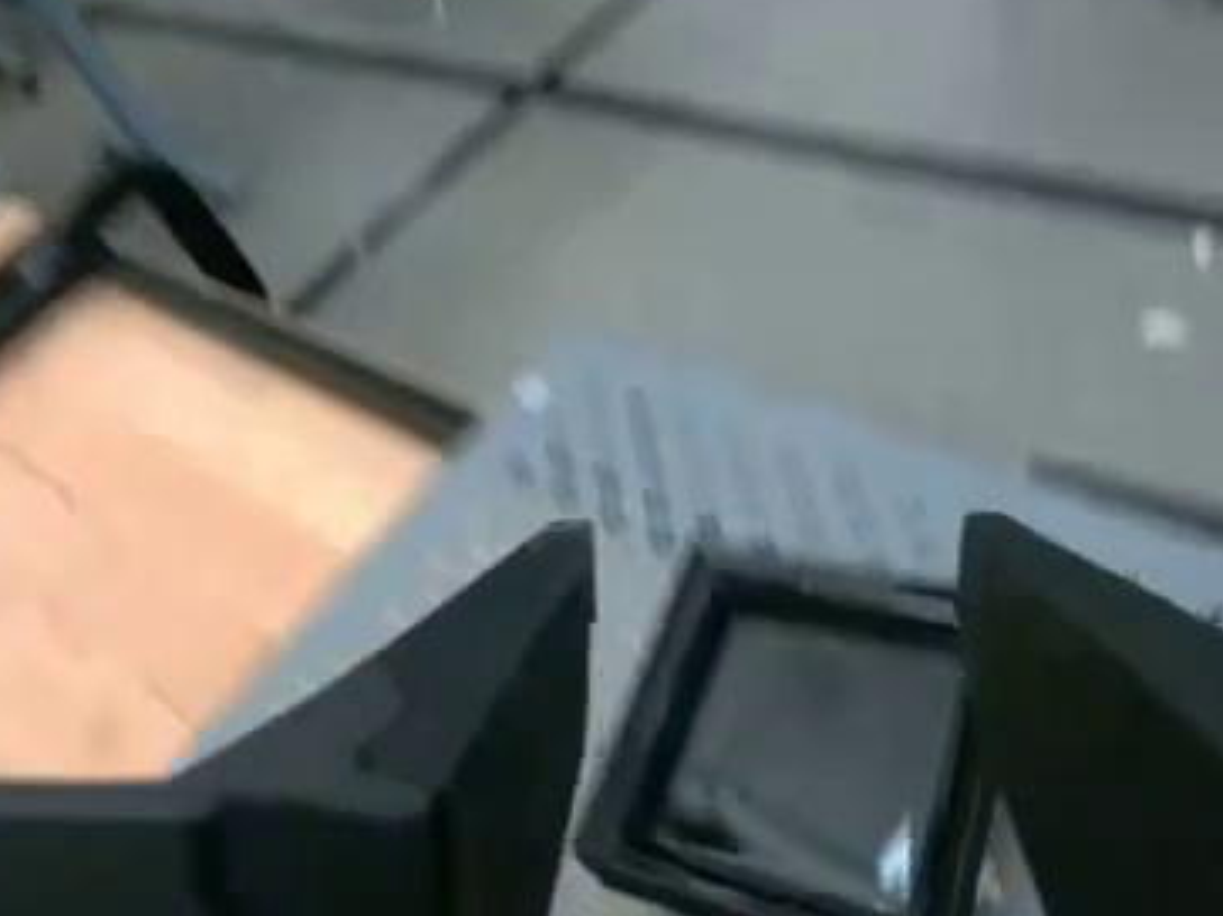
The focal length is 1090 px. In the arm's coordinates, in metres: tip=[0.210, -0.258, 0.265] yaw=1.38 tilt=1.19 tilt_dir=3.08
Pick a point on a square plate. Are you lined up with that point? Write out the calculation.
Square plate: pixel (813, 739)
Going straight down, the gripper lands at: (896, 879)
Error right in the image ≈ -0.011 m
Error up in the image ≈ 0.024 m
Image right, in the arm's axes = (cos(yaw), sin(yaw)) = (cos(1.38), sin(1.38)) = (0.190, 0.982)
Image up, in the arm's axes = (-sin(yaw), cos(yaw)) = (-0.982, 0.190)
Move = error right · image right + error up · image up = -0.011 · (0.190, 0.982) + 0.024 · (-0.982, 0.190) = (-0.026, -0.006) m
Goal = tip + move = (0.210, -0.258) + (-0.026, -0.006) = (0.184, -0.264) m
Distance to move = √((-0.026)² + (-0.006)²) = 0.027 m
Lined up (within 0.02 m)? 0.027 ≥ 0.02, so no
